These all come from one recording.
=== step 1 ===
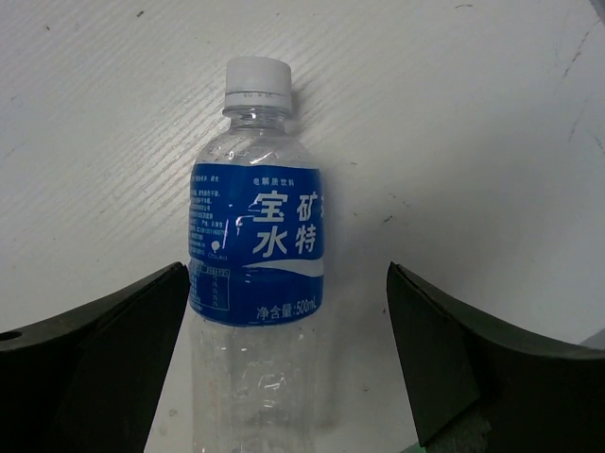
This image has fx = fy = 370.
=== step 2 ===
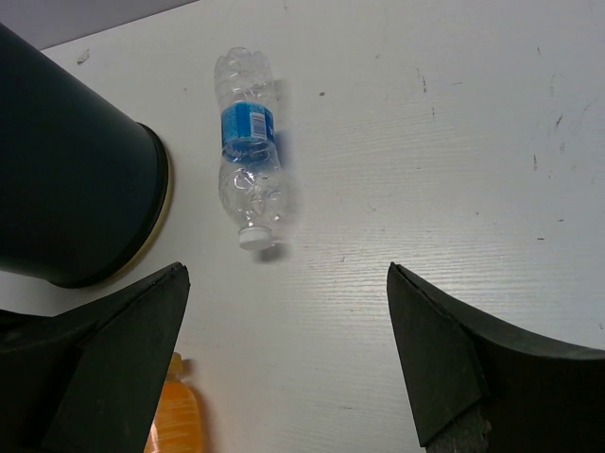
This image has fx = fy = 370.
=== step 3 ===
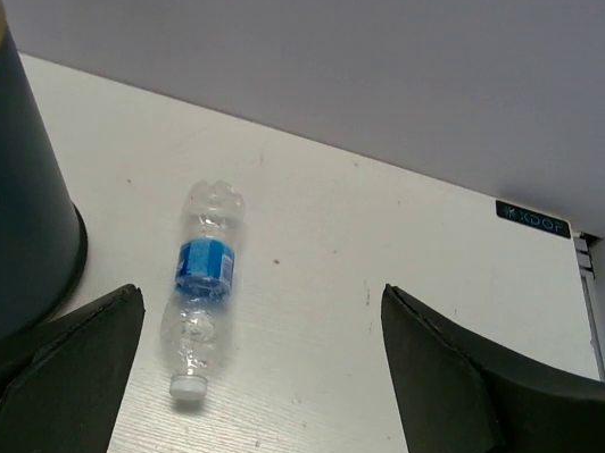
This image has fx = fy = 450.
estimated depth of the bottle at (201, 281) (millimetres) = 413
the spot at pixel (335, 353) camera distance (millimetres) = 459
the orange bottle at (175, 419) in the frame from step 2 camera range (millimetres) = 321
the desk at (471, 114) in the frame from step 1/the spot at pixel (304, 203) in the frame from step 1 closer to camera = spot at pixel (304, 203) in the frame from step 1
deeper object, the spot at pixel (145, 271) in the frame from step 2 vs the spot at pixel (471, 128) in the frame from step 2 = spot at pixel (145, 271) in the frame from step 2
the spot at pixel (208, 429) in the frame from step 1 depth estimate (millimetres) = 235
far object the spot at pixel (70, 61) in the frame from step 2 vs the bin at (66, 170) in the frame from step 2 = spot at pixel (70, 61) in the frame from step 2
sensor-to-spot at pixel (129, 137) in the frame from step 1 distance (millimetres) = 206
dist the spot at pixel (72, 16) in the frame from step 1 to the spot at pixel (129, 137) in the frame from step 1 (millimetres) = 69
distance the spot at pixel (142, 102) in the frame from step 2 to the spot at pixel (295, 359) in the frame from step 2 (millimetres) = 427
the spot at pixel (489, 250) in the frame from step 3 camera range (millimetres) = 591
